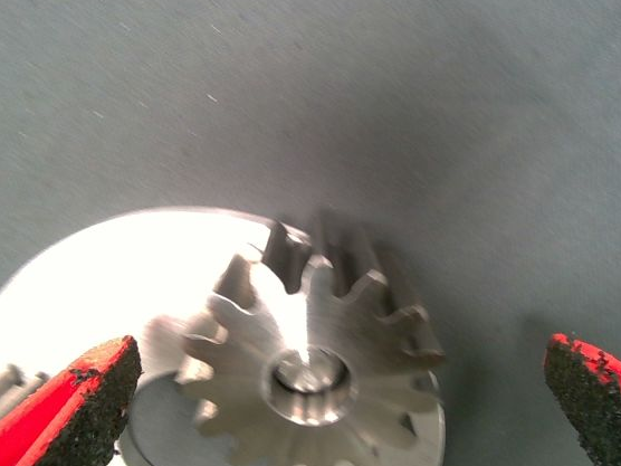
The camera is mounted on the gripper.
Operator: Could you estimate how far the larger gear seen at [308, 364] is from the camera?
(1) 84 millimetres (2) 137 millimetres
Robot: (1) 84 millimetres
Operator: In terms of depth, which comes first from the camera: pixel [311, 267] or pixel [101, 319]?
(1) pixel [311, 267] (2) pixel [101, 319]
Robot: (1) pixel [311, 267]
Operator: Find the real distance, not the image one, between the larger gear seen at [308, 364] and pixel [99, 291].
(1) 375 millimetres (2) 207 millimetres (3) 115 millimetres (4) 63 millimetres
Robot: (4) 63 millimetres
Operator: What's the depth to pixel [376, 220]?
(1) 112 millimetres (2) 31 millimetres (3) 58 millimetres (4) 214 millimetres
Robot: (1) 112 millimetres
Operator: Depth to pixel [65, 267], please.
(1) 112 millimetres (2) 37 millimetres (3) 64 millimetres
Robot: (1) 112 millimetres
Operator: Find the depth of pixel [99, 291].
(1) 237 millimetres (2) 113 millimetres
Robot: (2) 113 millimetres
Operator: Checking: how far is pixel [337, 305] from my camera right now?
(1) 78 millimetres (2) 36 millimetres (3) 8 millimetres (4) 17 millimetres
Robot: (1) 78 millimetres
